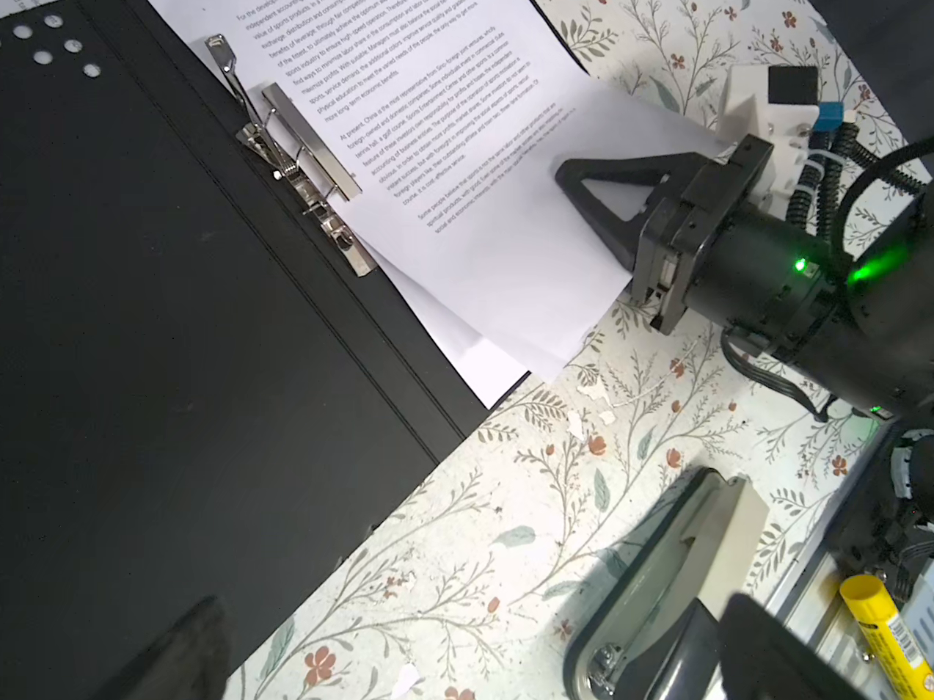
Copying the photo's arrangement of the metal clip at pixel (293, 152) and the open folder at pixel (73, 283) onto a shelf, which side would the open folder at pixel (73, 283) occupy, left or right?
A. left
B. right

A

Starting your eye at the metal clip at pixel (293, 152) in the image and moving it to the open folder at pixel (73, 283), does your gaze move right or left?
A. left
B. right

A

Pulling a blind down over this picture from the top, which disappears first: the open folder at pixel (73, 283) or the metal clip at pixel (293, 152)?
A. the open folder
B. the metal clip

B

